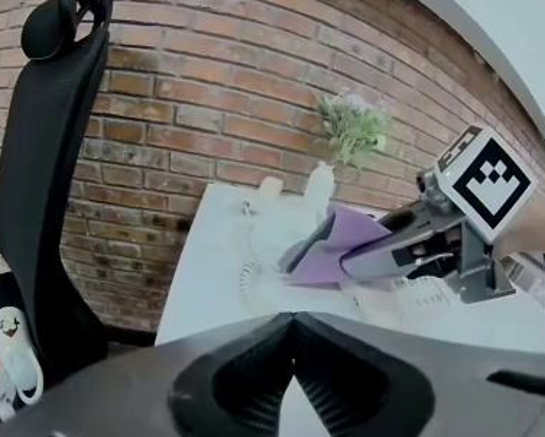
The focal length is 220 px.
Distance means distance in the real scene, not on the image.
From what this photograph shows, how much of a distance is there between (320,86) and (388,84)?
22.3 cm

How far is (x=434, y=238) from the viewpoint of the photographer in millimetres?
168

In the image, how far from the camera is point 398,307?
24.1 cm

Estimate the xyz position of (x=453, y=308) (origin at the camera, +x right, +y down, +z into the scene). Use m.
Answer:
(0.277, 0.146, 0.265)

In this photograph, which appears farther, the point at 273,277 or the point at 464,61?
the point at 464,61

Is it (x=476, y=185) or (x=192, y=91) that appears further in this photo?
(x=192, y=91)

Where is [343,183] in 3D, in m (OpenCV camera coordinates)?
(0.218, -0.109, 0.644)

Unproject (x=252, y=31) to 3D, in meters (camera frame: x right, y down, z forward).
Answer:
(-0.056, -0.450, 0.424)

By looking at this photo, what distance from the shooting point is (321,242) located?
0.230 metres

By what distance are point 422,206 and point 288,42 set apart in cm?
50.7

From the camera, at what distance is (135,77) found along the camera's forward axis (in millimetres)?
425

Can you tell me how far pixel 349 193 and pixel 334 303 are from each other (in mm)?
479

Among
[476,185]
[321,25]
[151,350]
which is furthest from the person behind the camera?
[321,25]

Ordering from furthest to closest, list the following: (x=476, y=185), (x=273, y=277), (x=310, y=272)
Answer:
(x=273, y=277), (x=310, y=272), (x=476, y=185)

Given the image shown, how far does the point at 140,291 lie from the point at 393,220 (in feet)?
2.623

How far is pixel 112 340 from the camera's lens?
2.572ft

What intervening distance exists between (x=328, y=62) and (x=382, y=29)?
0.210m

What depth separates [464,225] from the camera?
0.135 metres

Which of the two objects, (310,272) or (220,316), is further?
(310,272)

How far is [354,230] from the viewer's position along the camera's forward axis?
0.216 m

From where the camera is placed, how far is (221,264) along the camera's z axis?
285mm

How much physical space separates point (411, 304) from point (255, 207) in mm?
307

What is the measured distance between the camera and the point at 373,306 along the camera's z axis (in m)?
0.243
